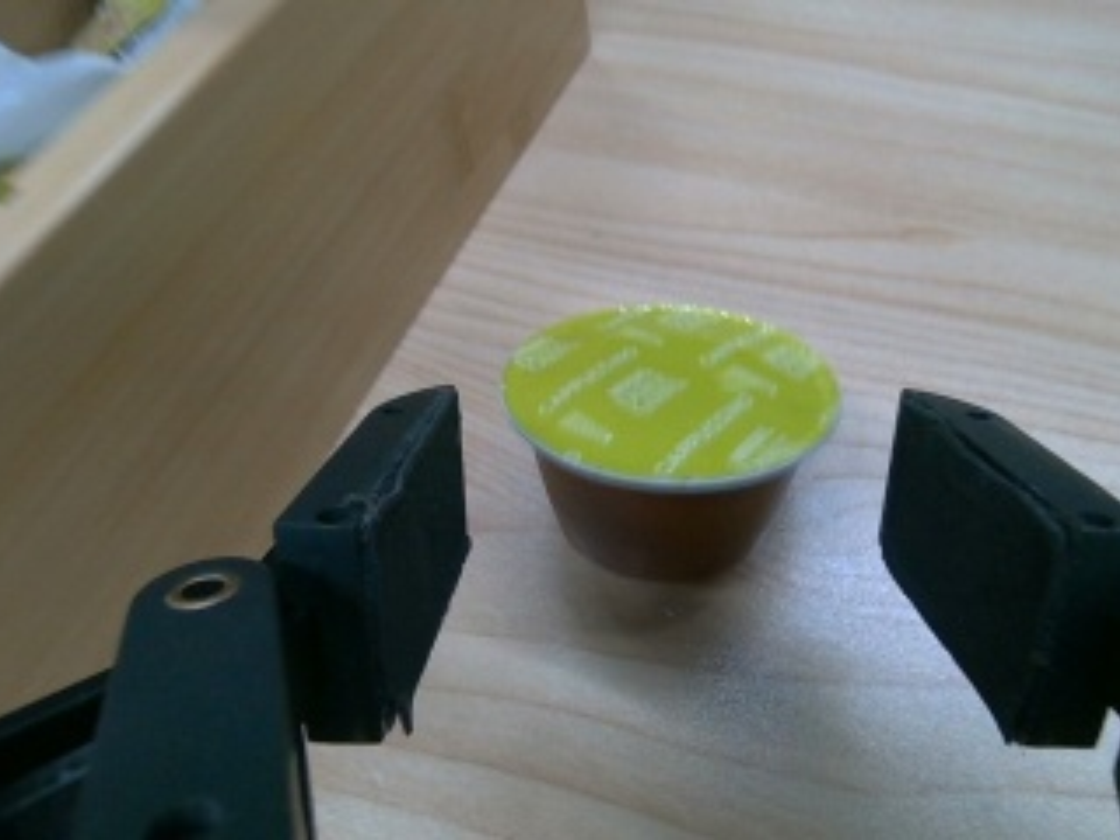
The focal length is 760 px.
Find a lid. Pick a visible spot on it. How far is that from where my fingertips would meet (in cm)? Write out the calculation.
Where the fingertips would meet: pixel (674, 464), depth: about 11.2 cm
Lid: pixel (673, 397), depth: about 9.0 cm
Ahead = object depth - fingertip depth = 9.0 - 11.2 = -2.2 cm
Right of the fingertips: about -0.2 cm
Down from the fingertips: about -0.9 cm
Distance = sqrt(ahead^2 + right^2 + down^2) = sqrt((-2.2)^2 + (-0.2)^2 + (-0.9)^2) = 2.4 cm
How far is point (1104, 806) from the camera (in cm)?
11.5
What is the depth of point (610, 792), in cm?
12.2
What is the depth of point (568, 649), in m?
0.134
